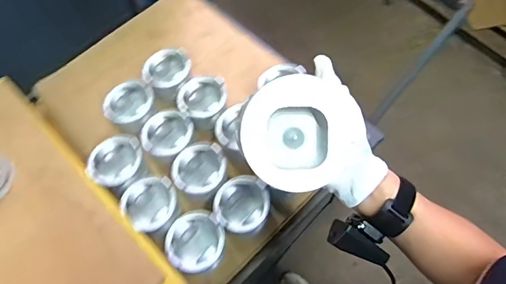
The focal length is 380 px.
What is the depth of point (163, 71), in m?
0.840
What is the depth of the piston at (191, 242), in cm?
70.9
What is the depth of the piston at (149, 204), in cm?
74.4
